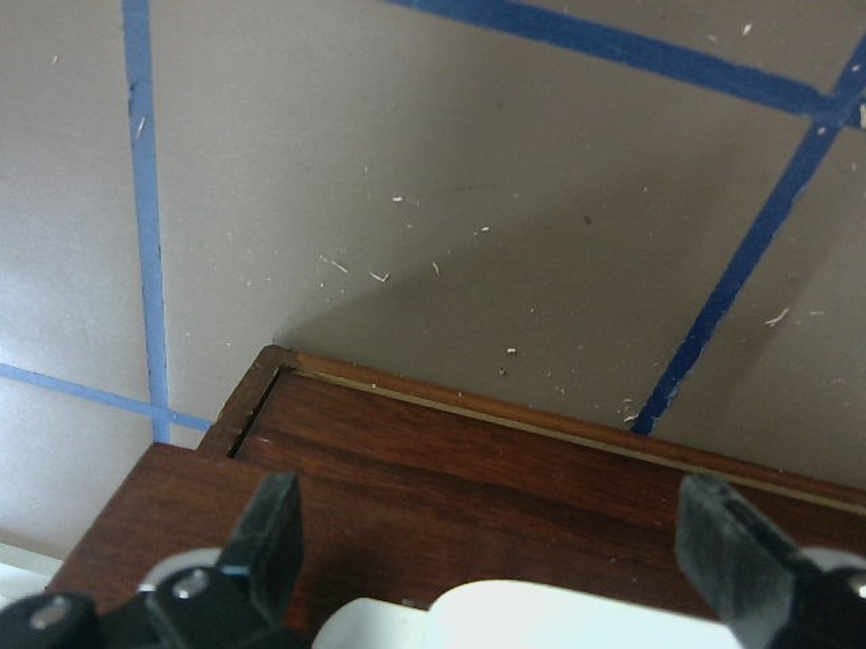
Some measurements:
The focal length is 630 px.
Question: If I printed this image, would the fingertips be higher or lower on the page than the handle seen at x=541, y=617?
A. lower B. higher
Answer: B

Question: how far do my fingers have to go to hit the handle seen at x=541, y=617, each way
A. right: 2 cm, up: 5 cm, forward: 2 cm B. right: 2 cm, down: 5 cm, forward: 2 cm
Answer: B

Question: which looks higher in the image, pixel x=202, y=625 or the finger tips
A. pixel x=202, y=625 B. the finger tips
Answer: B

